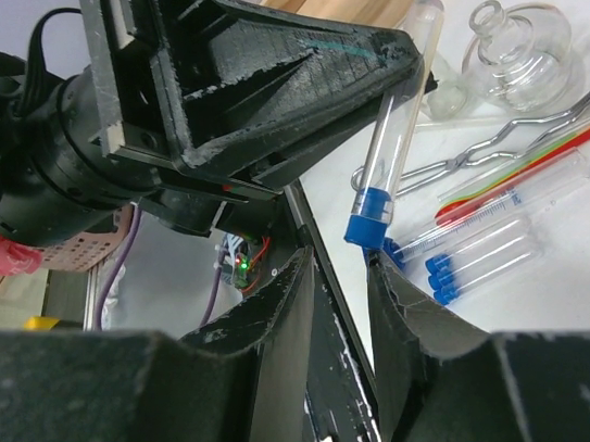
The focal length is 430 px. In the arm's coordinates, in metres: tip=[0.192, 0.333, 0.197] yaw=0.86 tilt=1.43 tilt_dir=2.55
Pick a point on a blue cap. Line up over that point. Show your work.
Blue cap: at (365, 230)
Where the gripper would land: (530, 336)
Offset right in the image ≈ 0.018 m (measured parallel to the ground, though from here the point appears left of the landing spot)
Offset up in the image ≈ 0.000 m
Image right, in the arm's axes = (cos(yaw), sin(yaw)) = (cos(0.86), sin(0.86)) = (0.652, 0.758)
Image up, in the arm's axes = (-sin(yaw), cos(yaw)) = (-0.758, 0.652)
Move = offset right × image right + offset up × image up = 0.018 × (0.652, 0.758) + 0.000 × (-0.758, 0.652) = (0.012, 0.014) m
New position = tip + move = (0.192, 0.333) + (0.012, 0.014) = (0.204, 0.347) m
Length of the move = √(0.012² + 0.014²) = 0.018 m
Lined up before moving (within 0.02 m)? 0.018 < 0.02, so yes
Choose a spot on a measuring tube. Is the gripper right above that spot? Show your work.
Measuring tube: at (373, 206)
Where the gripper would land: (530, 336)
Offset right in the image ≈ 0.023 m (measured parallel to the ground, though from here the point appears left of the landing spot)
Offset up in the image ≈ 0.007 m
Image right, in the arm's axes = (cos(yaw), sin(yaw)) = (cos(0.86), sin(0.86)) = (0.652, 0.758)
Image up, in the arm's axes = (-sin(yaw), cos(yaw)) = (-0.758, 0.652)
Move = offset right × image right + offset up × image up = 0.023 × (0.652, 0.758) + 0.007 × (-0.758, 0.652) = (0.010, 0.022) m
New position = tip + move = (0.192, 0.333) + (0.010, 0.022) = (0.202, 0.355) m
Length of the move = √(0.010² + 0.022²) = 0.024 m
Lined up (within 0.02 m)? 0.024 ≥ 0.02, so no
